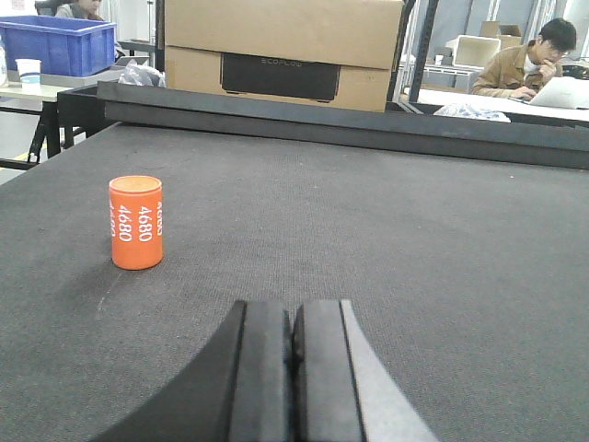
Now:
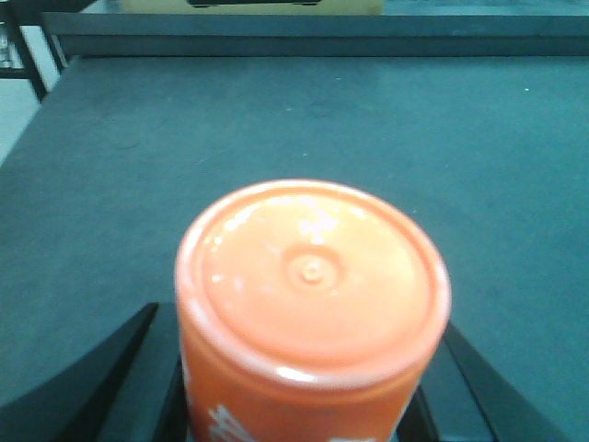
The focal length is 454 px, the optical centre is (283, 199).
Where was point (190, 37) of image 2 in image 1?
[218, 114]
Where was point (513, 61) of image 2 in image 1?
[498, 162]
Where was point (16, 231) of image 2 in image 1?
[36, 199]
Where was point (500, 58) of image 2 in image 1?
[485, 159]
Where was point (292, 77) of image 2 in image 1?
[303, 150]
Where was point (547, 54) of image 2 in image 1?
[527, 161]
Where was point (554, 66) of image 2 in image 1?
[534, 168]
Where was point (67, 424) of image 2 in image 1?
on the gripper
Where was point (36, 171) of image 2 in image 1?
[64, 172]
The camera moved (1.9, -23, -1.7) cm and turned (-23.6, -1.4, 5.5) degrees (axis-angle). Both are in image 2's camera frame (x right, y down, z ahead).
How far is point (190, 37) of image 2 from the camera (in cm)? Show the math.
Same point in image 1: (218, 114)
Lens distortion: small
Without the rotation = (218, 114) rotated by (23.6, 1.4, -5.5) degrees = (199, -100)
Parallax in y = -100 − 37 = -137 px
Pixels from centre = -100 − 199 = -299 px
Depth = (focal length × move down − pixels from centre × move ahead) ÷ parallax = (454 × (-23) − (-299) × (-1.7)) ÷ (-137) = (-10442 − 508.3) ÷ (-137) = -10950.3 ÷ (-137) = 79.9 cm
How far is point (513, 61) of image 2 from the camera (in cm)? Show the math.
Same point in image 1: (498, 162)
Lens distortion: small
Without the rotation = (498, 162) rotated by (23.6, 1.4, -5.5) degrees = (529, -73)
Parallax in y = -73 − 61 = -134 px
Pixels from centre = -73 − 199 = -272 px
Depth = (focal length × move down − pixels from centre × move ahead) ÷ parallax = (454 × (-23) − (-272) × (-1.7)) ÷ (-134) = (-10442 − 462.4) ÷ (-134) = -10904.4 ÷ (-134) = 81.4 cm
